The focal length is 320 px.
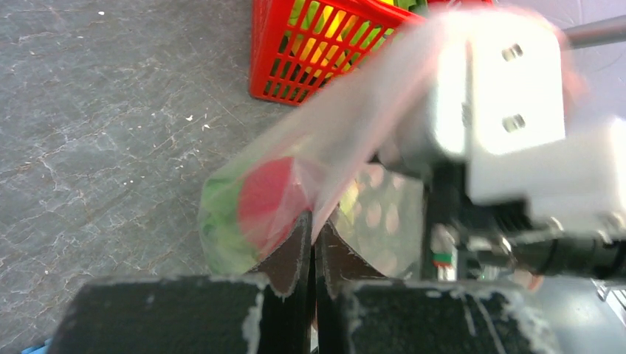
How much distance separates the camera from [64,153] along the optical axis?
366 millimetres

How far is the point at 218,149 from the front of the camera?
1.467 feet

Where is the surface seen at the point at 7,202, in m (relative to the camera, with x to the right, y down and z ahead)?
(-0.322, 0.025, 0.328)

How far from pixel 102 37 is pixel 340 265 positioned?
51.9cm

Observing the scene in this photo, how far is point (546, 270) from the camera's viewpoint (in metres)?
0.146

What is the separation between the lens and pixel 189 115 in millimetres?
449

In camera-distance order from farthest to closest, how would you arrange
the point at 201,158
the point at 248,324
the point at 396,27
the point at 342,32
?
the point at 201,158, the point at 342,32, the point at 396,27, the point at 248,324

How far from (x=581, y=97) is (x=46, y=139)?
34.24 inches

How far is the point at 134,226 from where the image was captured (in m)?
0.367

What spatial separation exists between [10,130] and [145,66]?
17.4cm

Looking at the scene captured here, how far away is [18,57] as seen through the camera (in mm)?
387

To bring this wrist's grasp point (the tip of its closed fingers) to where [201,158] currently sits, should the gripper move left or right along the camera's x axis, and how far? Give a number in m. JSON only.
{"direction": "left", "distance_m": 0.156}

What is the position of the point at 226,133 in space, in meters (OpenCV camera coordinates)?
(-0.132, -0.064, 0.462)

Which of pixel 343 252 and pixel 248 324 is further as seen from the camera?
pixel 343 252

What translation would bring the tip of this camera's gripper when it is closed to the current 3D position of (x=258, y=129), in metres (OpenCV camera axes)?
(-0.089, -0.093, 0.338)

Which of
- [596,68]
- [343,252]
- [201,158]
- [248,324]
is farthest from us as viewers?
[596,68]

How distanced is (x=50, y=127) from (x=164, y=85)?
0.145 m

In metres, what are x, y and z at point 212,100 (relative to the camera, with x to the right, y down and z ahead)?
(-0.158, -0.115, 0.473)

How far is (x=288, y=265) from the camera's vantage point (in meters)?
0.086

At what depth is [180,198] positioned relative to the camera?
0.400m

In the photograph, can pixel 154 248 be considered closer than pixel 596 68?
Yes

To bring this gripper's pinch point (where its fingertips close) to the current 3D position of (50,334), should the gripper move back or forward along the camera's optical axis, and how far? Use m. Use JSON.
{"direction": "forward", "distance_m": 0.152}

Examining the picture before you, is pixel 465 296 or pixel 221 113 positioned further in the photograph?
pixel 221 113

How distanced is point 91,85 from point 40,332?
0.290 metres

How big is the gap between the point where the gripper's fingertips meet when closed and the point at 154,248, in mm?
294

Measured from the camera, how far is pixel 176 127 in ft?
1.422
